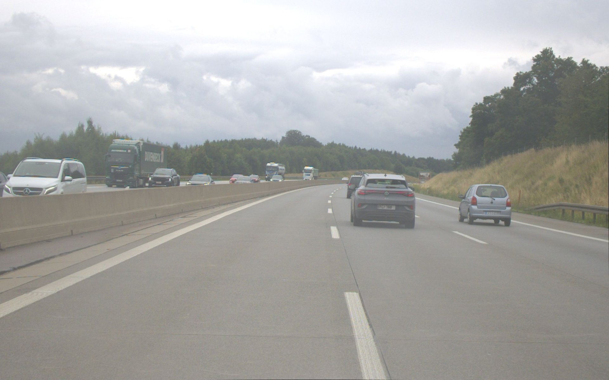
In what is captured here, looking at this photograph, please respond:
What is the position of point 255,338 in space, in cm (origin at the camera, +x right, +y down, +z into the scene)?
(-43, 138, 990)

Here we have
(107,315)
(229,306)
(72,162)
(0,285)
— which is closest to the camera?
(107,315)

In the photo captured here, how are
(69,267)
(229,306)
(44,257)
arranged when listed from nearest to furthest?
(229,306) → (69,267) → (44,257)

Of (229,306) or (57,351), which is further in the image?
(229,306)

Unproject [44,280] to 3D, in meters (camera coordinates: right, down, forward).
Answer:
(-3.46, 1.26, 14.55)

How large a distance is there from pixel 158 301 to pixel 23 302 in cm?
151

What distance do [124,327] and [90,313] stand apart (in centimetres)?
101

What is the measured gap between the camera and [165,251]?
65.2 feet

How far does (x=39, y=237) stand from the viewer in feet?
71.2

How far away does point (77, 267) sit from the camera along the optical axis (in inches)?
647

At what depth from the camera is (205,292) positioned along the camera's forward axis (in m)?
13.5

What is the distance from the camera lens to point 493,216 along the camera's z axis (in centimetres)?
3630

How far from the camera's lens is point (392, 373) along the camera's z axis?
27.6ft

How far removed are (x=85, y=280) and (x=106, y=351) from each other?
575cm

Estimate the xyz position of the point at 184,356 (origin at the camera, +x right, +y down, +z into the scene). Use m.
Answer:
(-0.97, 1.40, 8.97)

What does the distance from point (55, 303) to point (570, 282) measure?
25.8 ft

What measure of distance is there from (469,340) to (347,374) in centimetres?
215

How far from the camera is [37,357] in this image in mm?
8746

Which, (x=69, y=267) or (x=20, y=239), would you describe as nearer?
(x=69, y=267)

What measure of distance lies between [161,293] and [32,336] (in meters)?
3.66

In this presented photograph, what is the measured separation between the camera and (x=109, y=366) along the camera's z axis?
28.0ft

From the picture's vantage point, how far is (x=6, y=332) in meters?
10.1

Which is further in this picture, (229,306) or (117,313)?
(229,306)
